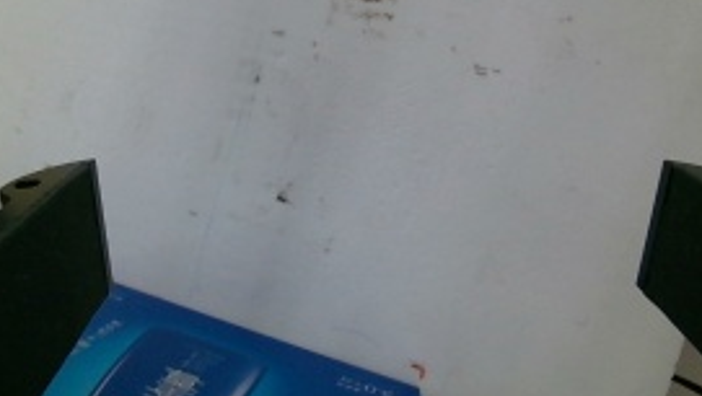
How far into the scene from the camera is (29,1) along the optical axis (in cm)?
34.7

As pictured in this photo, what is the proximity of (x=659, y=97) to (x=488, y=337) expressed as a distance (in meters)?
0.176

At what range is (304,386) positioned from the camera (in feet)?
0.984

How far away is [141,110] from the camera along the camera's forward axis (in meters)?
0.348

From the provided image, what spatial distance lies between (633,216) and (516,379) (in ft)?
0.395

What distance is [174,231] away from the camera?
35.3 centimetres

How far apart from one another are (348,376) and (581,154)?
0.627 feet

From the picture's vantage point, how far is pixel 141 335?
29.4cm

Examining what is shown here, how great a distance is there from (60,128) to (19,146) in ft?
0.101

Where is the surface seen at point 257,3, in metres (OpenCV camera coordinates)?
(-0.058, -0.121, 0.342)

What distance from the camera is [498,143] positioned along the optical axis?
0.343 m

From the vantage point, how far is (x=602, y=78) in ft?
1.112

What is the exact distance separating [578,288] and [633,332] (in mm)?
41

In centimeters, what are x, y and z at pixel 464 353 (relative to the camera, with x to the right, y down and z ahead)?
(6.9, 9.4, 35.1)

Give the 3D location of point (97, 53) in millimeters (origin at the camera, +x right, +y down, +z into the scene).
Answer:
(-163, -93, 347)

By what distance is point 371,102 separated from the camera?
13.52 inches

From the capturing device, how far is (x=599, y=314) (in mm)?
347

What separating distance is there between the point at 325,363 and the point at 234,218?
0.104 meters
